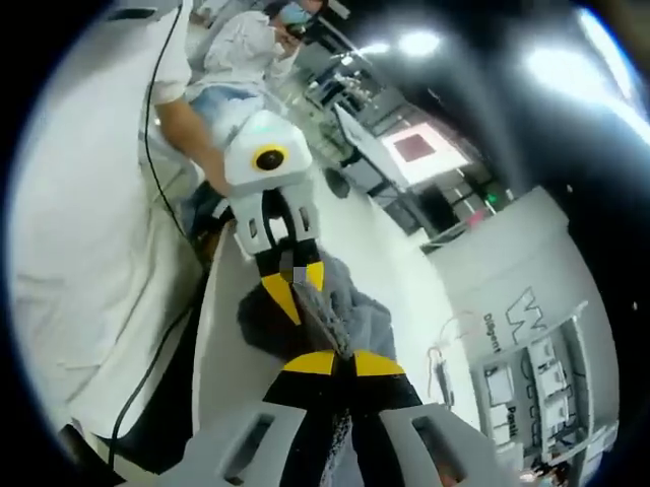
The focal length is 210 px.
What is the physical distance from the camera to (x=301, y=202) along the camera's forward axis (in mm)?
195

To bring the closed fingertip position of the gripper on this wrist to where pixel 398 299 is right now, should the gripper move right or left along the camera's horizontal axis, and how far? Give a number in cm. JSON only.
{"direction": "right", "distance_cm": 14.2}

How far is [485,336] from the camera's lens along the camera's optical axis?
2.007m

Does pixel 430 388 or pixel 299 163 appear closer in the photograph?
pixel 299 163

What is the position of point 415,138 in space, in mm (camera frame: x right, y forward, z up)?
(294, 679, 422)

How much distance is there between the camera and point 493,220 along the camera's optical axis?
222.8 cm

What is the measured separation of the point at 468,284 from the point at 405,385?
278.0 centimetres

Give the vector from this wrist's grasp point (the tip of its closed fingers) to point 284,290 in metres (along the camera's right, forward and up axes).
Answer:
(-0.053, 0.043, 0.024)

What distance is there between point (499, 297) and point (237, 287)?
281.4 cm

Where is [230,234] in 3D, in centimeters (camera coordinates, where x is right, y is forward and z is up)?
(-12.3, 22.8, 2.0)

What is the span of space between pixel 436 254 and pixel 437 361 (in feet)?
7.788

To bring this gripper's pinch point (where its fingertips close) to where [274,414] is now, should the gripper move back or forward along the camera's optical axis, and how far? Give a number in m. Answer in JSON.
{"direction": "back", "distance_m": 0.077}

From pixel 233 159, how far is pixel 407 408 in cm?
18.5

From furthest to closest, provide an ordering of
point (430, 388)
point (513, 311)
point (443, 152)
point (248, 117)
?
point (513, 311)
point (443, 152)
point (430, 388)
point (248, 117)

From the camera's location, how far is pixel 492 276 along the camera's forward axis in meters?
2.129

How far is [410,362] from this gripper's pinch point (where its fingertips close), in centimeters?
36.6

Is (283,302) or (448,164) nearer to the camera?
(283,302)

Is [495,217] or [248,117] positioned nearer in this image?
[248,117]

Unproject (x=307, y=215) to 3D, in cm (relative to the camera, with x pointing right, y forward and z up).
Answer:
(-2.7, 19.5, 3.4)

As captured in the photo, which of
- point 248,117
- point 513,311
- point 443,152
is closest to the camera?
point 248,117

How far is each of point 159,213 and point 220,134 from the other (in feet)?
0.626

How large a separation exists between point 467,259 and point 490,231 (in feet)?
1.566

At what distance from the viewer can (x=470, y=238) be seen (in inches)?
93.64

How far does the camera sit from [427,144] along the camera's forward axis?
63.5 cm

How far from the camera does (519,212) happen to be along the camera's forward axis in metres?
1.998

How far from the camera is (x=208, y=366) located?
137mm

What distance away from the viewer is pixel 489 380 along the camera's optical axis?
1.513m
